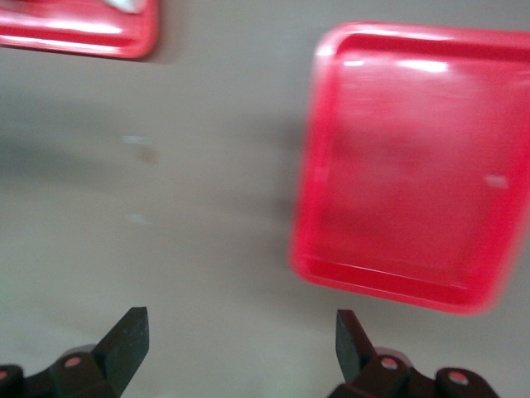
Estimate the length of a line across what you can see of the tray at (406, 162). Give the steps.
Real span ≈ 33.4 cm
Edges: (401, 302), (434, 26)
Span in pixels = √((434 − 401)² + (302 − 26)²) = 278 px
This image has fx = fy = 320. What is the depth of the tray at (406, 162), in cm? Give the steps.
Distance = focal length × real span / span in pixels = 320 × 33.4 / 278 = 38.4 cm
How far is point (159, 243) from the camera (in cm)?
53.8
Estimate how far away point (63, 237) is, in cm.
58.8
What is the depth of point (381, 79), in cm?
37.5
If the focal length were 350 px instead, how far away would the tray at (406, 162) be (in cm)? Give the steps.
Distance = focal length × real span / span in pixels = 350 × 33.4 / 278 = 42.1 cm
